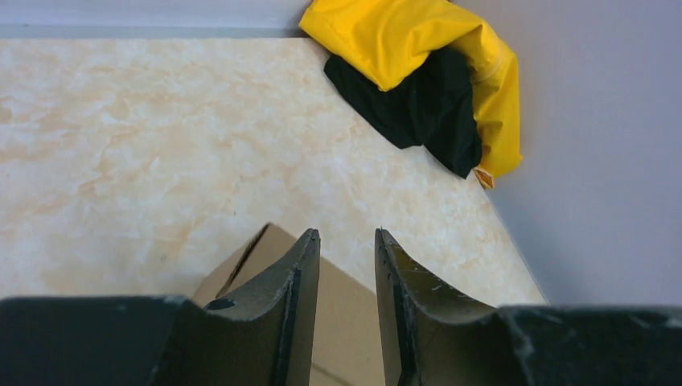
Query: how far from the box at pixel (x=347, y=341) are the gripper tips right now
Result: I estimate 96 millimeters.
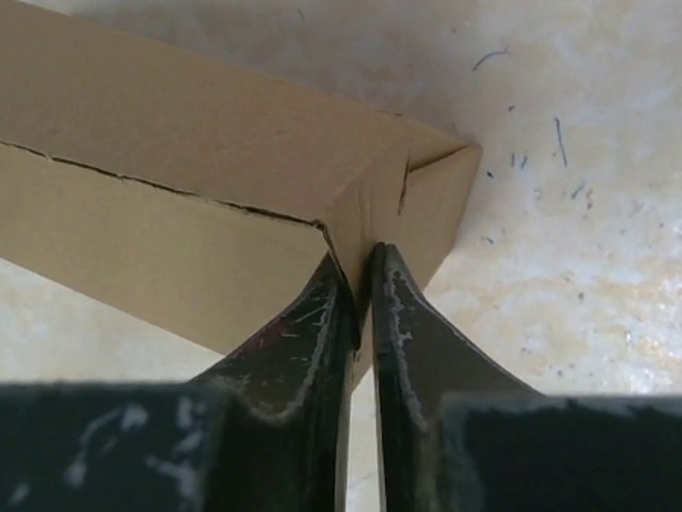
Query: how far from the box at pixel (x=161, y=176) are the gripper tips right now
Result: I estimate 49 millimeters.
